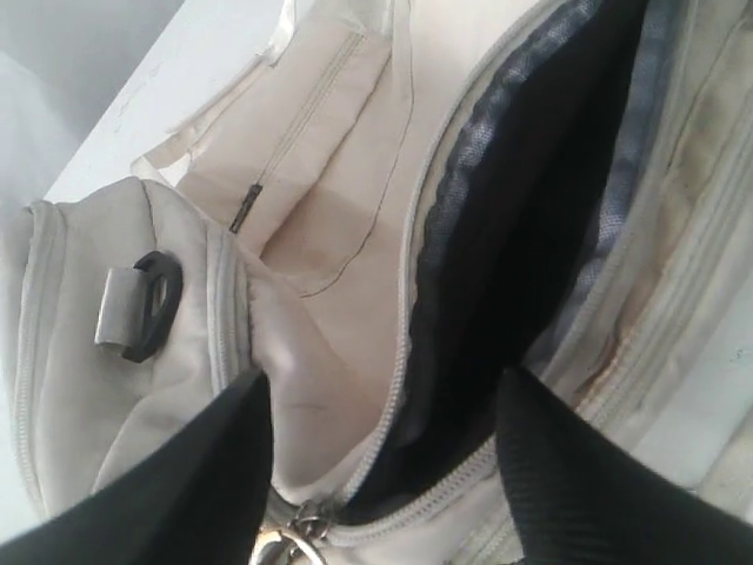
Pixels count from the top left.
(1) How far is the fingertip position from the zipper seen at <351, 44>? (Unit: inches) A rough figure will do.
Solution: 14 in
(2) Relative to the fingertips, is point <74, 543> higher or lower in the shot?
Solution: lower
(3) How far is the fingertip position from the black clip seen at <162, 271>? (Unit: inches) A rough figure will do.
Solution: 6 in
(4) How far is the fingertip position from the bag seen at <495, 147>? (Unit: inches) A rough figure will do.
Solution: 4 in
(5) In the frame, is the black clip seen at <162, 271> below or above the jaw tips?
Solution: above
